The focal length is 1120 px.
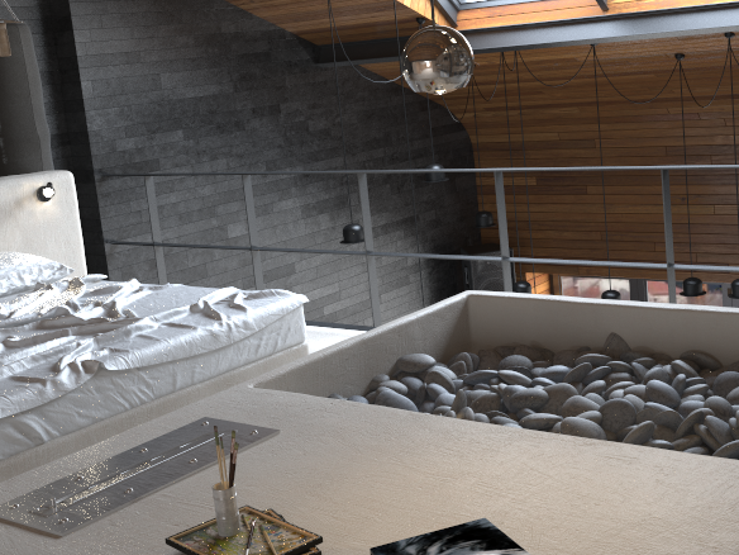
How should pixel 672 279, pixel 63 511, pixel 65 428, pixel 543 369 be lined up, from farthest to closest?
1. pixel 672 279
2. pixel 543 369
3. pixel 65 428
4. pixel 63 511

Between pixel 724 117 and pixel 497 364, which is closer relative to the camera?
pixel 497 364

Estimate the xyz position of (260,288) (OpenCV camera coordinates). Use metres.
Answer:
(-0.69, 0.07, 7.14)

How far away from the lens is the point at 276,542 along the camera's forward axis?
7.62 ft

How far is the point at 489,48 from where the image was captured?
8356mm

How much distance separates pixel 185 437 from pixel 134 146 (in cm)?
524

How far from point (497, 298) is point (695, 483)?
6.58 feet

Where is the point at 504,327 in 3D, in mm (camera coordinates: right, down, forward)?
(534, 197, 4433)

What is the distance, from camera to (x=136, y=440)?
125 inches

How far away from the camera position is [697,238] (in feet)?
32.9

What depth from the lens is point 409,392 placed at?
13.1 ft

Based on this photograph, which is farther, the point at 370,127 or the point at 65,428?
the point at 370,127

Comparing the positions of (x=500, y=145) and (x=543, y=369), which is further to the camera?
(x=500, y=145)

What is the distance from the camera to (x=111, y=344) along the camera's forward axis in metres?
4.10

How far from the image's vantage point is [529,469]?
8.68 ft

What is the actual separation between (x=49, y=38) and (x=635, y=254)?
562cm

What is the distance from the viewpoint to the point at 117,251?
26.1ft

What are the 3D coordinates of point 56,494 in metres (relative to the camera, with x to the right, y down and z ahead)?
(-0.77, 0.53, 2.81)

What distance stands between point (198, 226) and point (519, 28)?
2834mm

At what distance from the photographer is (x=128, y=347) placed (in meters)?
4.02

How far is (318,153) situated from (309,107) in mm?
405

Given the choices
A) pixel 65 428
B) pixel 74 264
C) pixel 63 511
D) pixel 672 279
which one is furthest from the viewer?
pixel 74 264

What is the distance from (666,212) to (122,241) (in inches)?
165
